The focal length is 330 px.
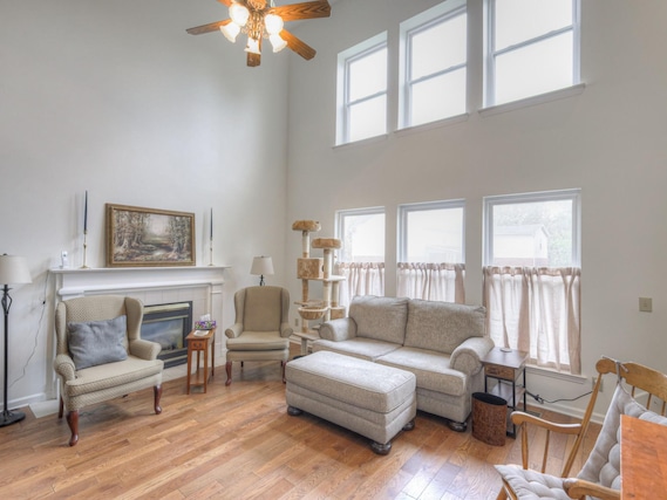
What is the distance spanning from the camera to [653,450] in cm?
101

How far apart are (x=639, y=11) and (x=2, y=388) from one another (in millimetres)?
6217

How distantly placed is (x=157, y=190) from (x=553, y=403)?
461cm

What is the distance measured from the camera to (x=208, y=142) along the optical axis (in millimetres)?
4236

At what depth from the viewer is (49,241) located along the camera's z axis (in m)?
3.12

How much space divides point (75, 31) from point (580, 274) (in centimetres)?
525

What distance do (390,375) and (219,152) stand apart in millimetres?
3498

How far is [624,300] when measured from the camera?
2.66 m

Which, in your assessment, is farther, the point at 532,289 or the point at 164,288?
the point at 164,288

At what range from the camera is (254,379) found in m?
3.71

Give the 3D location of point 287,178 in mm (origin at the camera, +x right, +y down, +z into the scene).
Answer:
(-728, -1143, 5240)

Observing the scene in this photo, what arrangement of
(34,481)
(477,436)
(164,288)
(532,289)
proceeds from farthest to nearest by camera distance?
(164,288), (532,289), (477,436), (34,481)

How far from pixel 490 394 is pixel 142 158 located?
4200mm

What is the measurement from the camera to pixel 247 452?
236 cm

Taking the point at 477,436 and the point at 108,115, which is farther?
the point at 108,115

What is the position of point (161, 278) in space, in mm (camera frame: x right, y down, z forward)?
(-1960, 320, 3750)

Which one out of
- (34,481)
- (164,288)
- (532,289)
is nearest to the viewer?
(34,481)

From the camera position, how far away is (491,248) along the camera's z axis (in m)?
3.41

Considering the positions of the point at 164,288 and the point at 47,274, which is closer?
the point at 47,274

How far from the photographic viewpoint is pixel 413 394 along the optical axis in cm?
265

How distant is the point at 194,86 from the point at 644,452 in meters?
4.88

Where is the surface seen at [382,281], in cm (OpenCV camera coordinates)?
(64, 41, 422)

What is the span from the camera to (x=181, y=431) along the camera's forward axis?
2631 millimetres
